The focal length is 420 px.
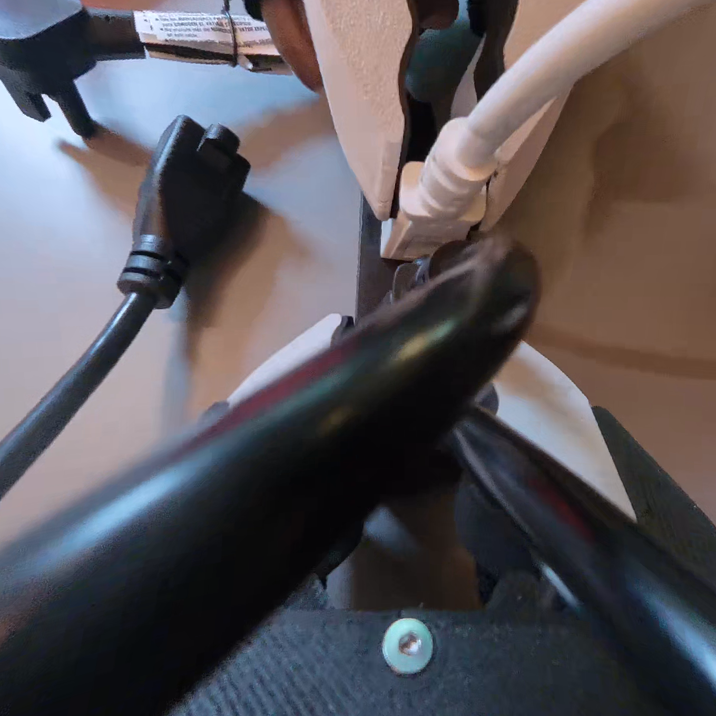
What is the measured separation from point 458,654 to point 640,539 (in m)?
0.04

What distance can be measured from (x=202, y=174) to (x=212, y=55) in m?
0.05

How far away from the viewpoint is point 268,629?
5.3 cm

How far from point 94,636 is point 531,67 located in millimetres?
87

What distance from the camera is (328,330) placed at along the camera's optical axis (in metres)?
0.12

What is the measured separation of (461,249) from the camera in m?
0.12

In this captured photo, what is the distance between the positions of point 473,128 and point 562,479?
0.230ft

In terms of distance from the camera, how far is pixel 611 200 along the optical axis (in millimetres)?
180

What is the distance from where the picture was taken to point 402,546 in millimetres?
146

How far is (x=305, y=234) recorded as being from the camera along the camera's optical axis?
175 millimetres

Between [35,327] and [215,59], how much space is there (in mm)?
118

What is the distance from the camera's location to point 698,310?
16.7 cm

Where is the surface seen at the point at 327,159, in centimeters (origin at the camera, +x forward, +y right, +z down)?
(18.4, -1.1, -8.5)

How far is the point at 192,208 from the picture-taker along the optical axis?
0.15m

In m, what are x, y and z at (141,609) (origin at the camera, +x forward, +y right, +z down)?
(0.030, -0.014, 0.017)

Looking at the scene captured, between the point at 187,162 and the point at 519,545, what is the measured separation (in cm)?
15.8

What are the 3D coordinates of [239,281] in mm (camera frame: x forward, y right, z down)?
(171, -44, -30)

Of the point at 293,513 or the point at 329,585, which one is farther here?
the point at 329,585

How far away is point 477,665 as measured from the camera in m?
0.05
